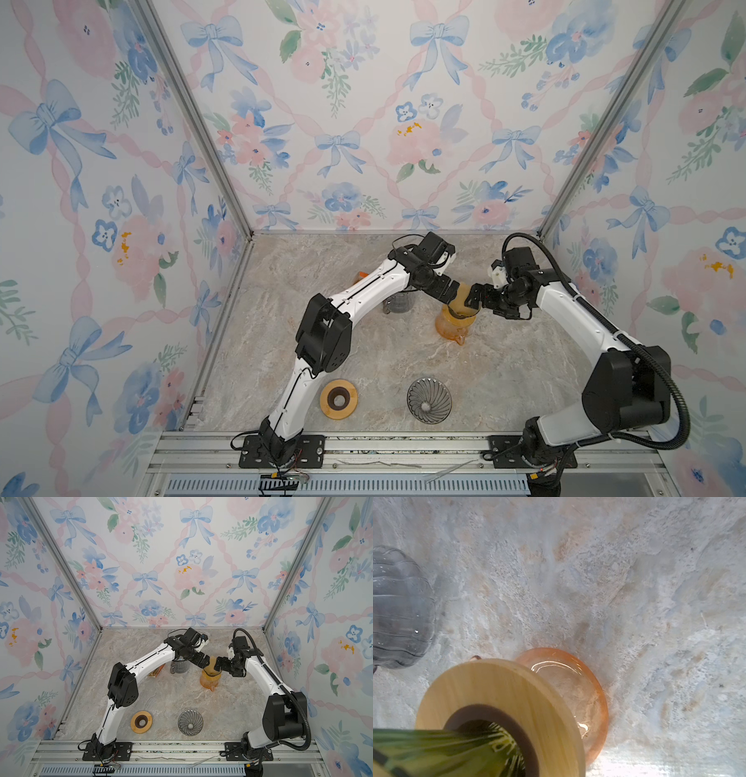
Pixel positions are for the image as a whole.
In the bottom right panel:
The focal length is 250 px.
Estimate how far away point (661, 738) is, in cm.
19.9
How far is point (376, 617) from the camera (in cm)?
20.3
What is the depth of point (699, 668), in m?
0.182
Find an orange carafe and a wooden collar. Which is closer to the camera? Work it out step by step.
Orange carafe: at (577, 692), depth ≈ 21.5 cm
Wooden collar: at (483, 692), depth ≈ 12.4 cm
Compare the depths: 12.4 < 21.5
Answer: wooden collar
